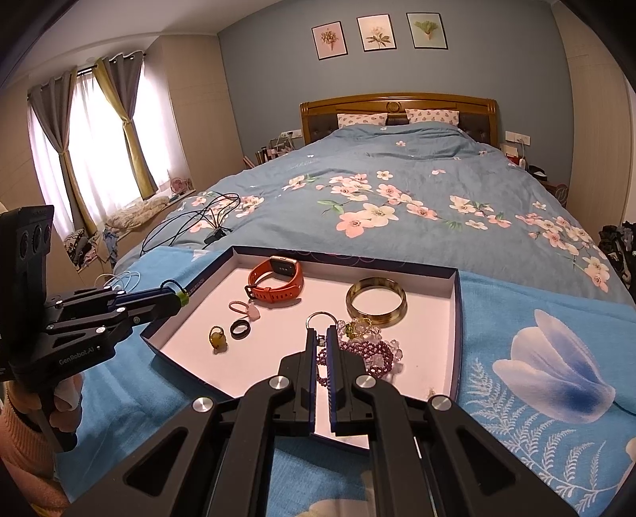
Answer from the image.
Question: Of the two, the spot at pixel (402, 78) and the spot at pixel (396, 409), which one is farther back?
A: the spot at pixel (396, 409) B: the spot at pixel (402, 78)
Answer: B

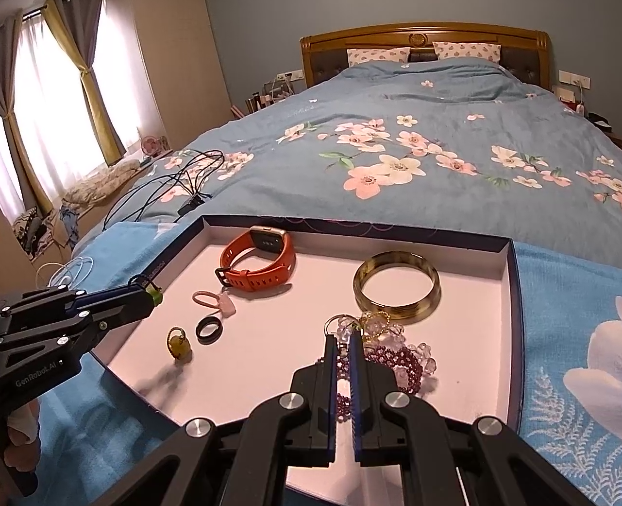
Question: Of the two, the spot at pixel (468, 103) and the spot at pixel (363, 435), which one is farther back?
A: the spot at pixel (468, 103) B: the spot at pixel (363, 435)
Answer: A

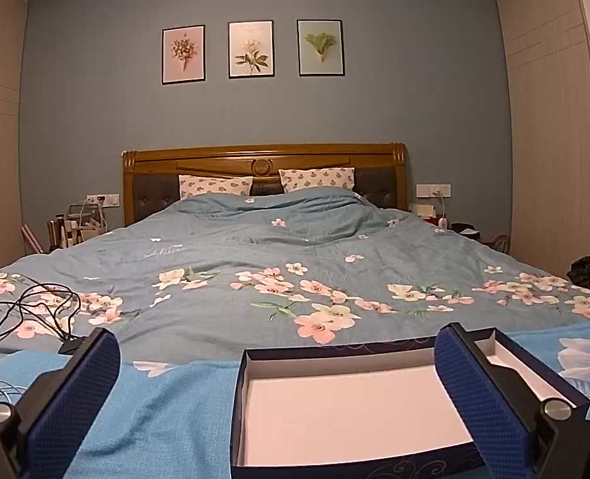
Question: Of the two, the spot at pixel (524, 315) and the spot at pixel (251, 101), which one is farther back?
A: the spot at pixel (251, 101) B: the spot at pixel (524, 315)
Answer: A

